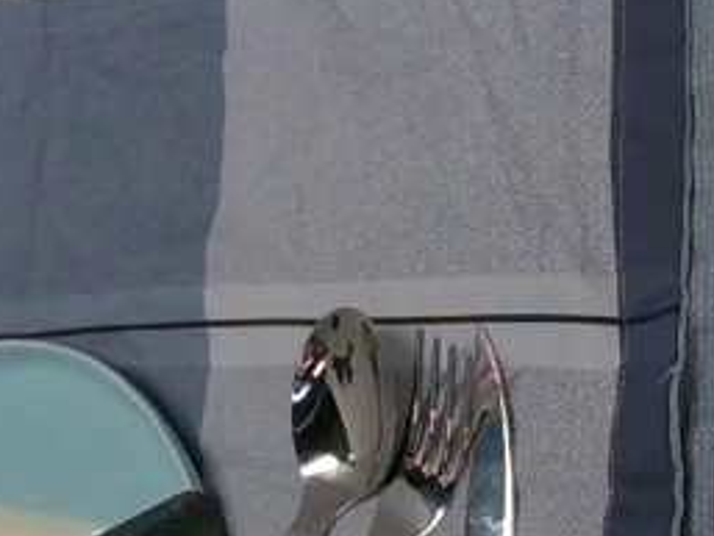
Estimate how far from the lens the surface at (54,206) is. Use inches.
17.8 in or so.
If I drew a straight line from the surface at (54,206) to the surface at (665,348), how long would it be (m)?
About 0.256 m apart.
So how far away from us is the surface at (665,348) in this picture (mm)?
The camera is 299 mm from the surface at (665,348).
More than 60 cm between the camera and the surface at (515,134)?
No
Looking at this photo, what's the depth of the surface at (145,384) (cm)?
About 40.5 cm.
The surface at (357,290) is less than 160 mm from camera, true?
No
